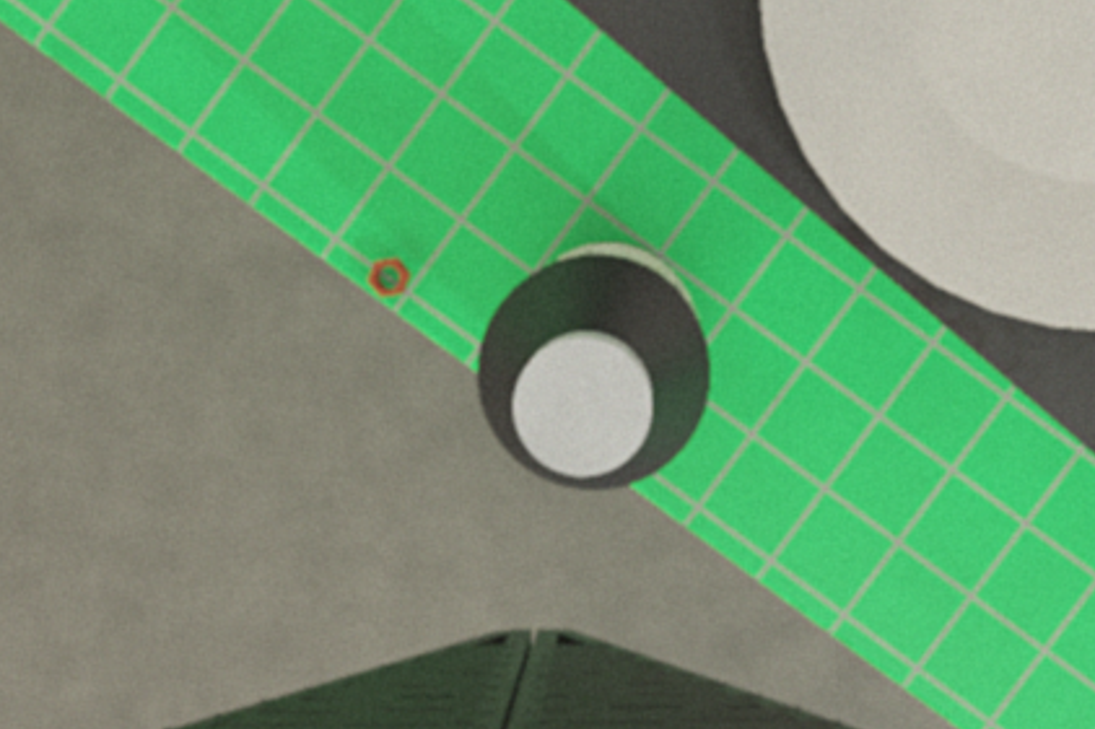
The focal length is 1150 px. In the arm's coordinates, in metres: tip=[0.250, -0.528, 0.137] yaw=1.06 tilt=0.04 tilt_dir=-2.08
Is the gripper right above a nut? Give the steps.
Nut: at (377, 284)
Spot straight below the gripper: (587, 458)
Offset right in the image: about -0.083 m
Offset up in the image: about 0.033 m
Image right, in the arm's axes = (cos(yaw), sin(yaw)) = (cos(1.06), sin(1.06)) = (0.489, 0.872)
Image up, in the arm's axes = (-sin(yaw), cos(yaw)) = (-0.872, 0.489)
Move = offset right * image right + offset up * image up = -0.083 * (0.489, 0.872) + 0.033 * (-0.872, 0.489) = (-0.069, -0.056) m
Target = tip + move = (0.250, -0.528) + (-0.069, -0.056) = (0.181, -0.584) m
Distance to move = sqrt((-0.069)^2 + (-0.056)^2) = 0.089 m
Lined up (within 0.02 m)? 0.089 >= 0.02, so no
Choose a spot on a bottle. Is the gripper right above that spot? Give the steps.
Bottle: at (592, 374)
Spot straight below the gripper: (587, 458)
Offset right in the image: about 0.003 m
Offset up in the image: about 0.023 m
Image right, in the arm's axes = (cos(yaw), sin(yaw)) = (cos(1.06), sin(1.06)) = (0.489, 0.872)
Image up, in the arm's axes = (-sin(yaw), cos(yaw)) = (-0.872, 0.489)
Move = offset right * image right + offset up * image up = 0.003 * (0.489, 0.872) + 0.023 * (-0.872, 0.489) = (-0.019, 0.014) m
Target = tip + move = (0.250, -0.528) + (-0.019, 0.014) = (0.231, -0.514) m
Distance to move = sqrt((-0.019)^2 + 0.014^2) = 0.024 m
Lined up (within 0.02 m)? 0.024 >= 0.02, so no
